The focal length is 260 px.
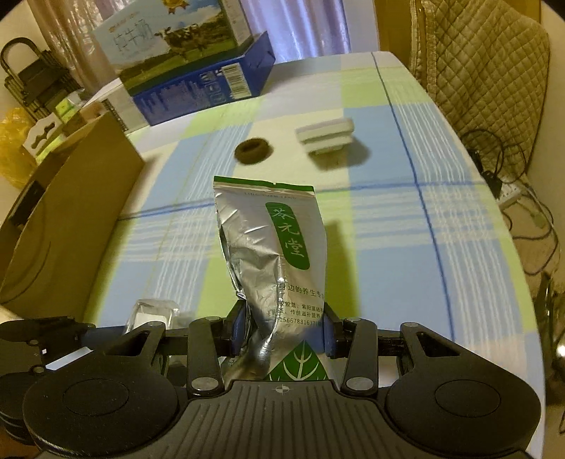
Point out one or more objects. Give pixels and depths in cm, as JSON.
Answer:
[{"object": "table", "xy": [385, 219], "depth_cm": 24.2}, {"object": "cardboard box", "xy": [67, 226], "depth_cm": 25.9}, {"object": "silver foil pouch", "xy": [272, 254], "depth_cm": 12.7}]

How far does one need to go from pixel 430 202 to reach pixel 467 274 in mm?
86

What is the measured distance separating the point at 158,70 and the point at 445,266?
572 mm

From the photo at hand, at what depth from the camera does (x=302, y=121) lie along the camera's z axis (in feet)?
1.198

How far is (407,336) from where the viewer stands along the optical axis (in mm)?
76

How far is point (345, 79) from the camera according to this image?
0.419 meters

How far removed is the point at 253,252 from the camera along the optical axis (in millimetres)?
131

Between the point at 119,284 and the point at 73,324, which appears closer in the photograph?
the point at 73,324

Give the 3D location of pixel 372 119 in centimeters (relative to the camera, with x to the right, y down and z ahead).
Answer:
(12.8, -17.8, 33.2)

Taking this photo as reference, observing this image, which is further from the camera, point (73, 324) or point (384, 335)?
point (73, 324)

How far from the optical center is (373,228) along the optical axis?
240mm

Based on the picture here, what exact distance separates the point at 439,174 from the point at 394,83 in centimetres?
24.6

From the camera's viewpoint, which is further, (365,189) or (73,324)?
(365,189)

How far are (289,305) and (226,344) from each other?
1.24 inches

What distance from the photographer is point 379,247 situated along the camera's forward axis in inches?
8.97

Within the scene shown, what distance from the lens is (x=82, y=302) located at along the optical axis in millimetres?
273

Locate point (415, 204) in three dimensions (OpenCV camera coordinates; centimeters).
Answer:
(13.5, -4.0, 24.2)

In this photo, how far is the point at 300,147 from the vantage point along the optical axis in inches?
13.09
